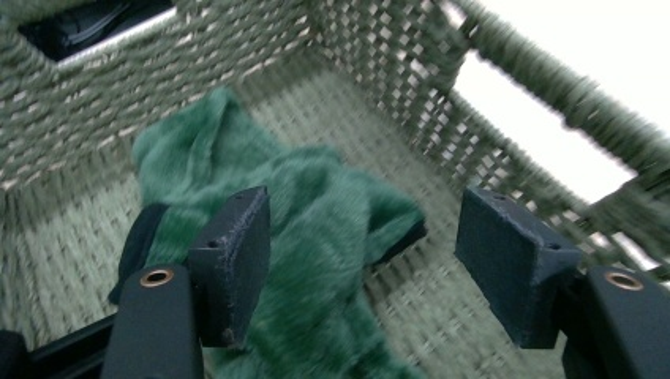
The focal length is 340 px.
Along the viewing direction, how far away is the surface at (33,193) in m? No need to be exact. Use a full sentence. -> The z-distance from the camera to the surface at (33,193) is 0.24 metres.
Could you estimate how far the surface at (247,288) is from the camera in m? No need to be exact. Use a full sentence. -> The range from the camera to the surface at (247,288) is 0.08 metres.
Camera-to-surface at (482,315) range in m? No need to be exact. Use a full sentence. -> From the viewpoint of this photo, the surface at (482,315) is 0.19 metres away.
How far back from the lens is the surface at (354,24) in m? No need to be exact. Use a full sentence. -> From the lens, the surface at (354,24) is about 0.22 metres away.
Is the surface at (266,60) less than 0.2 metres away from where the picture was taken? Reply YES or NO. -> NO.
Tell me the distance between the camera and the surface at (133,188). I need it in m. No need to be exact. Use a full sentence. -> The camera is separated from the surface at (133,188) by 0.24 metres.
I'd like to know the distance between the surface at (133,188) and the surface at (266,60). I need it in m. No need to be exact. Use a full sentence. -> distance from the surface at (133,188) to the surface at (266,60) is roughly 0.14 metres
